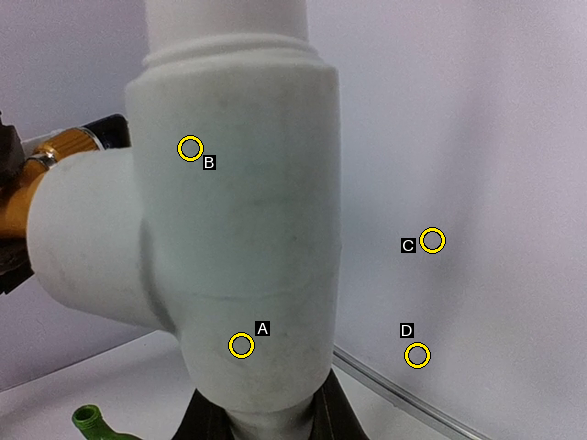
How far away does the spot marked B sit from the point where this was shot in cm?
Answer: 4.8 cm.
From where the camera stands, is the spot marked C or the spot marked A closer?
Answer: The spot marked A.
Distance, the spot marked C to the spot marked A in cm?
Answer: 40.5 cm.
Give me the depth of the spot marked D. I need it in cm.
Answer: 46.4 cm.
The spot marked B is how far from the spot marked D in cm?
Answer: 53.2 cm.
